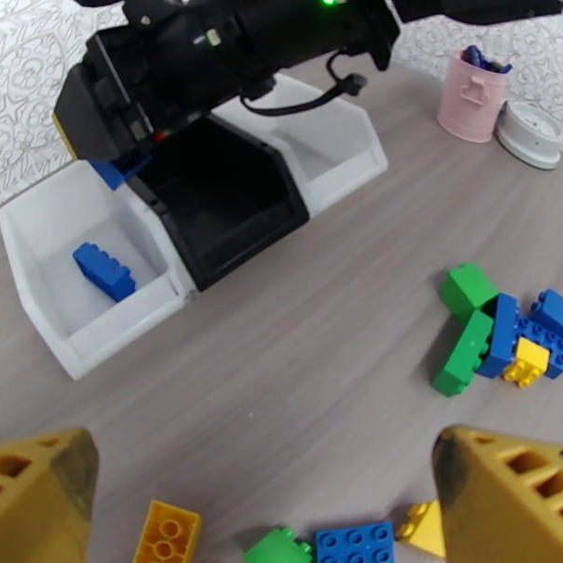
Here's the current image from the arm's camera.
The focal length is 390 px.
To line up with the gripper, should the blue lego at (x=104, y=270) travel right or left across the picture?
A: right B: left
Answer: A
Can you tell me whether moving the gripper 20 centimeters forward would leave its fingertips short of the green lego at (x=456, y=376)?
A: No B: Yes
Answer: A
On the image's horizontal axis, does the blue lego at (x=104, y=270) fall left or right of the yellow lego at (x=531, y=356)?
A: right B: left
Answer: B
If you use the green lego at (x=456, y=376) as a reference, is the blue lego at (x=104, y=270) on the left or the right in the photo?
A: right B: left
Answer: B
Would the gripper's fingertips stop short of the blue lego at (x=104, y=270) on a forward move of 10 centimeters?
A: No B: Yes
Answer: B
In the frame, which way do you look from the blue lego at (x=104, y=270) to find the yellow lego at (x=531, y=356): down or up?
A: up B: down
Answer: B
Down or up in the picture: which way must the blue lego at (x=104, y=270) go to end up at the green lego at (x=456, y=376)?
A: up B: down
Answer: B
